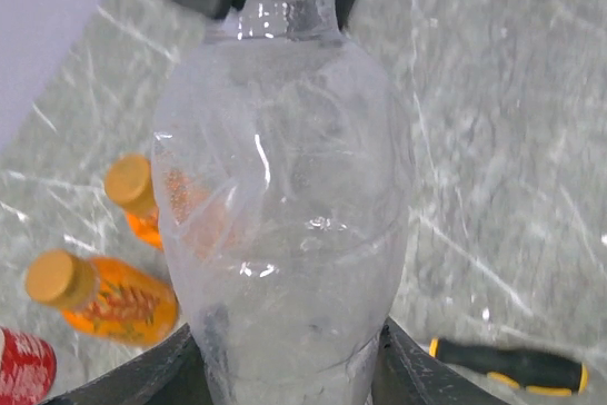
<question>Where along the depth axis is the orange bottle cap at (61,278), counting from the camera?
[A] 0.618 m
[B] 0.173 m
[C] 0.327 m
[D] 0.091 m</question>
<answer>C</answer>
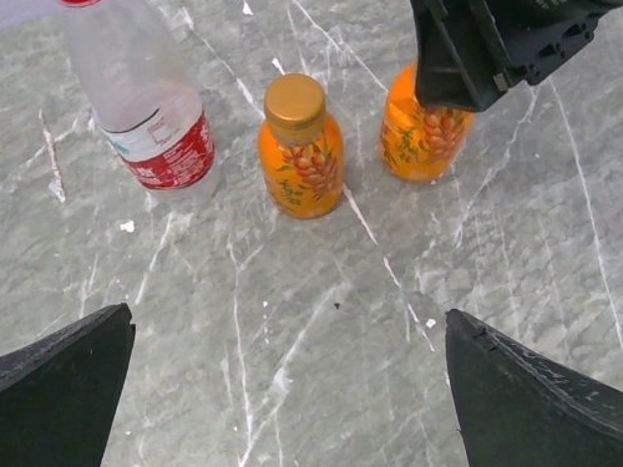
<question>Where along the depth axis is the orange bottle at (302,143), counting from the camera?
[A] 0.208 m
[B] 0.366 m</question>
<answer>B</answer>
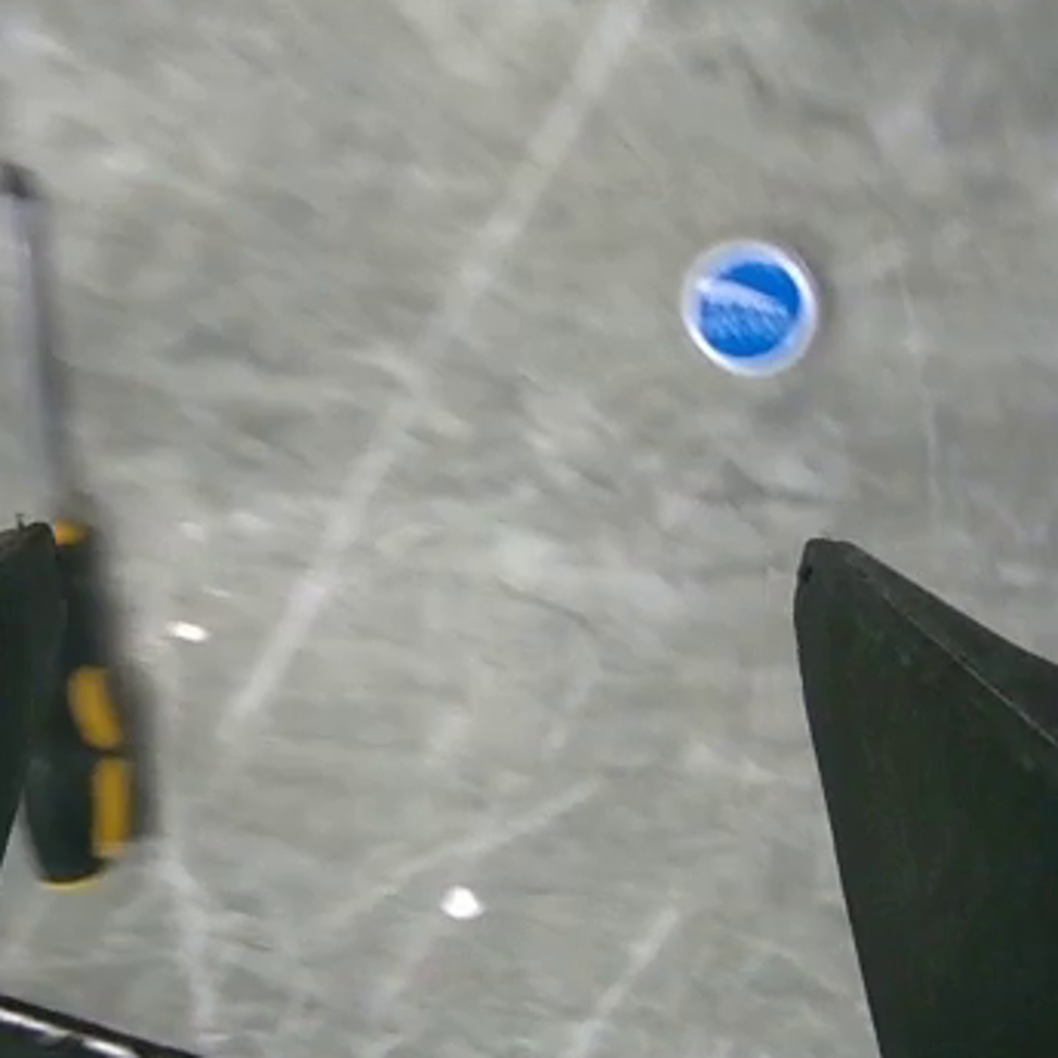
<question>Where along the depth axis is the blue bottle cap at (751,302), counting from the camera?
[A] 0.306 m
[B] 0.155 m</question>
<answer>A</answer>
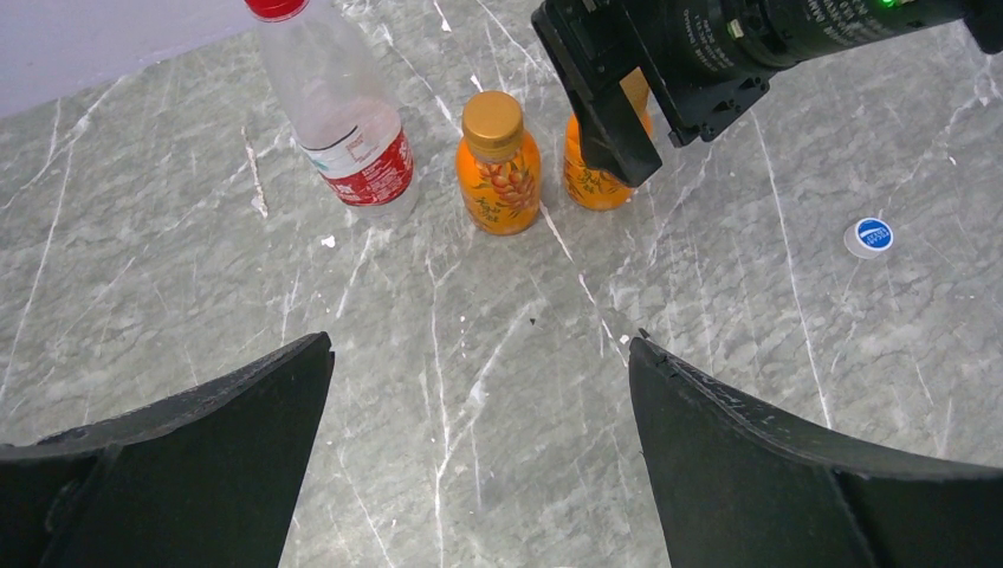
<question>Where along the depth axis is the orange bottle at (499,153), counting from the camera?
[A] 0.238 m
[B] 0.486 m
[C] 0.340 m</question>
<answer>C</answer>
